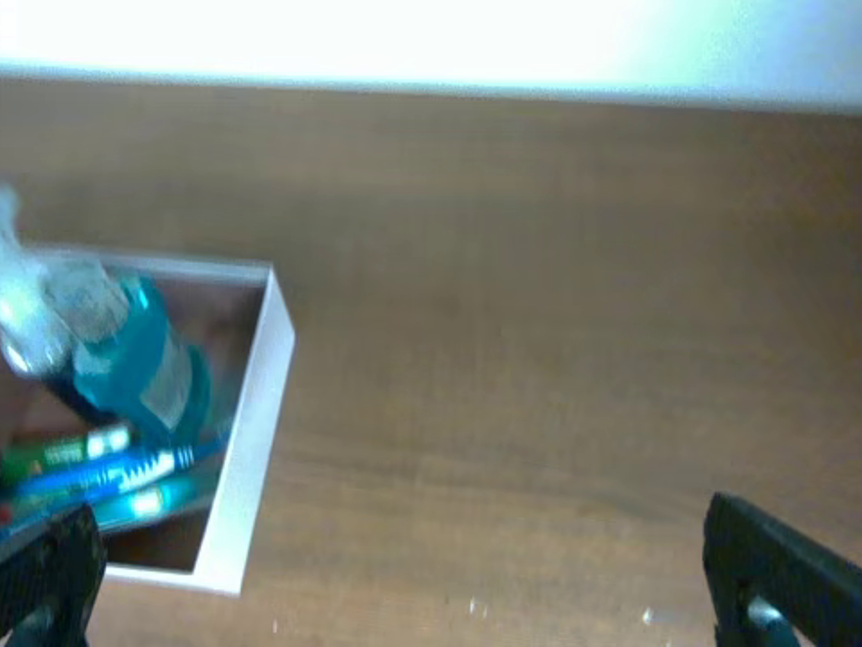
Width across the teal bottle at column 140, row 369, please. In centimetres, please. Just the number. 6.3
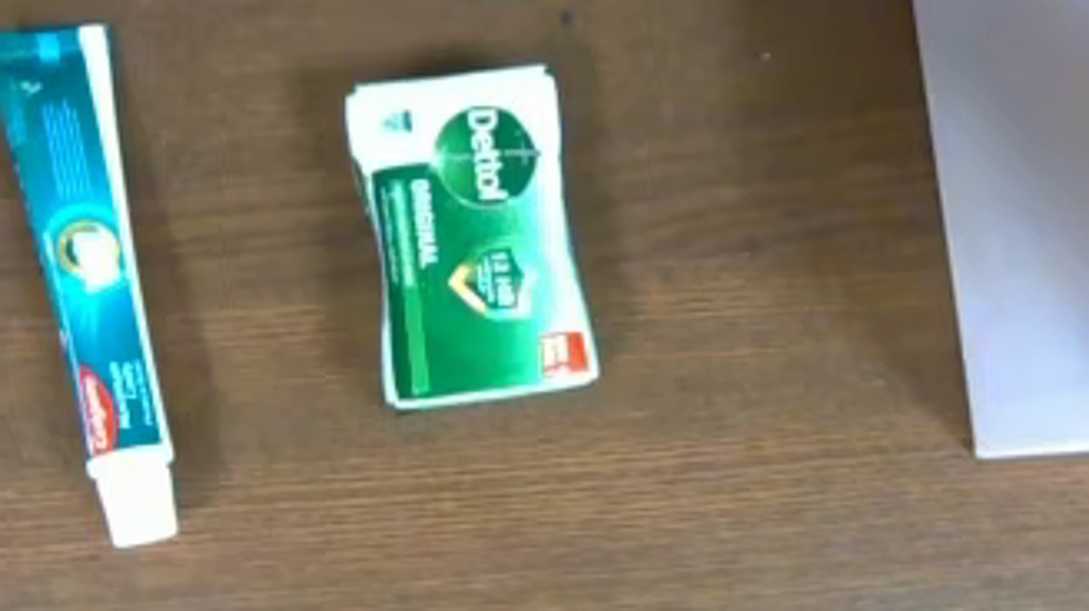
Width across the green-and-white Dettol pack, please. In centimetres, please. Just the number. 4.8
